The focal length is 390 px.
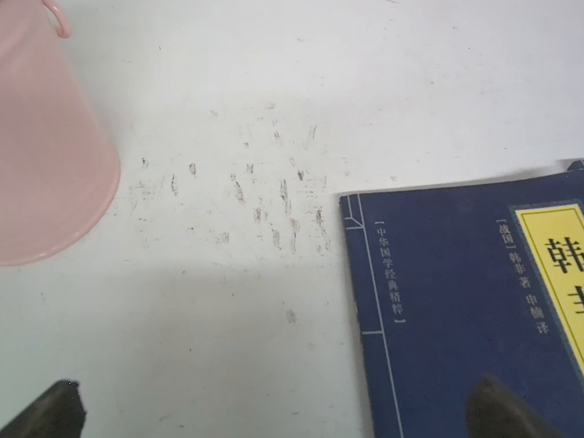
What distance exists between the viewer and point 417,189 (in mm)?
224

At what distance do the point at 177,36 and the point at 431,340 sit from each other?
10.33 inches

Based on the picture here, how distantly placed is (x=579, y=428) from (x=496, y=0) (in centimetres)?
30.2

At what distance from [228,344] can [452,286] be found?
104 millimetres

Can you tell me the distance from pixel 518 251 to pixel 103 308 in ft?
0.650

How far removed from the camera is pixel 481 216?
0.664 ft

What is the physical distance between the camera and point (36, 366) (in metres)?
0.174

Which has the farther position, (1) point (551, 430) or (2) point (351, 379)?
(2) point (351, 379)

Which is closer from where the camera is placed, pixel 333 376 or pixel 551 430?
pixel 551 430

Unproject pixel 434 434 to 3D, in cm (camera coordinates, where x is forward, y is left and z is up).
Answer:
(15.8, -5.3, -7.5)

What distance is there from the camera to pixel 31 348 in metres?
0.177

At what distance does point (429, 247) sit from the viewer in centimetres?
19.5

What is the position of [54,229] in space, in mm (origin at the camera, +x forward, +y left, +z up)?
(187, 115, -4)

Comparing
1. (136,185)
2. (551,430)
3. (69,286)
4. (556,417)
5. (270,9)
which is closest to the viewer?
(551,430)

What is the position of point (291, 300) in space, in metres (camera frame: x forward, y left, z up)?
(0.189, 0.001, -0.035)

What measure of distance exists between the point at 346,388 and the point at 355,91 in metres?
0.175

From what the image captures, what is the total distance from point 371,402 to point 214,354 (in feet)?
0.222

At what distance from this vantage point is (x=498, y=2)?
31.9cm

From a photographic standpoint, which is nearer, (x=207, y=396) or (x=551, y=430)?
(x=551, y=430)

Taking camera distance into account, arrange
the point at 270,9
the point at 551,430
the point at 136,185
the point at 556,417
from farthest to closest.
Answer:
the point at 270,9 > the point at 136,185 > the point at 556,417 > the point at 551,430

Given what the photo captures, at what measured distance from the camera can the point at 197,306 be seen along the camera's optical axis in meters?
0.187

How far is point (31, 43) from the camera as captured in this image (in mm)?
139

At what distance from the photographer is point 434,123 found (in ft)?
0.817
